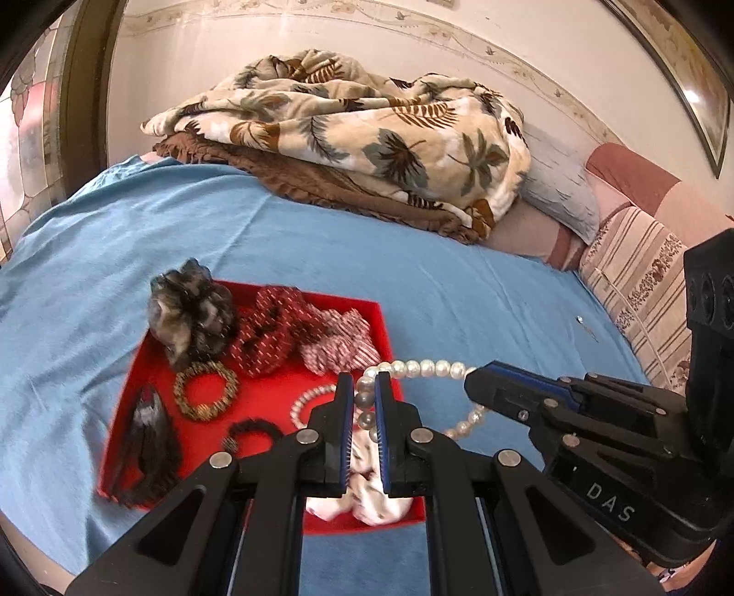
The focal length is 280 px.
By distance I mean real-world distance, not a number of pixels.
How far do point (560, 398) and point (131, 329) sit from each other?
35.6cm

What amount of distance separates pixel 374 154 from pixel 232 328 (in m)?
0.413

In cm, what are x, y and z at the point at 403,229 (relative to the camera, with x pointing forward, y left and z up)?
(57.4, -8.2, 16.4)

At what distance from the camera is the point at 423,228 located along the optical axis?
0.605 metres

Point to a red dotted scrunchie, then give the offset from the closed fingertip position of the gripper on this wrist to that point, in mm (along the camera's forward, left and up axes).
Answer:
(270, 334), offset (109, 83, 11)

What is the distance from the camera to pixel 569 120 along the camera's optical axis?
0.649 m

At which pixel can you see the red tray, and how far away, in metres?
(257, 389), 0.230 metres

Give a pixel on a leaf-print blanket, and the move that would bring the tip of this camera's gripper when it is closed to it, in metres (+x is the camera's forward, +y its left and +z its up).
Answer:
[367, 128], offset (0.340, -0.004, 0.383)

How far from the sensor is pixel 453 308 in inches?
16.39

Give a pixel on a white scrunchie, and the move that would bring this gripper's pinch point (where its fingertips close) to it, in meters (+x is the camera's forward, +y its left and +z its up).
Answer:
[367, 499], offset (0.027, -0.002, -0.094)

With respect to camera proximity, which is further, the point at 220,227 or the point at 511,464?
the point at 220,227

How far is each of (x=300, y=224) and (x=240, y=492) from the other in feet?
1.498

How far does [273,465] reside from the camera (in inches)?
2.55

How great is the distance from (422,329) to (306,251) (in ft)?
0.673

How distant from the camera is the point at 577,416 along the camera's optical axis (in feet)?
0.269

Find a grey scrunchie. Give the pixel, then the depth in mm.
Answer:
(192,311), 214 mm

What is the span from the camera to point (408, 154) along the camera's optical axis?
483 mm

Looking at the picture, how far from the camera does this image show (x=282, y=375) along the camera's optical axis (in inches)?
9.79

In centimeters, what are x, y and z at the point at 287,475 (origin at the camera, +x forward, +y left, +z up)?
(6.2, 2.0, -4.3)

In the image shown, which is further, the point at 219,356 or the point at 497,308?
the point at 497,308

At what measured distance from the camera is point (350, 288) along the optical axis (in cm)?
38.1

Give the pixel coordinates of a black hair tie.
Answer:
(249,427)
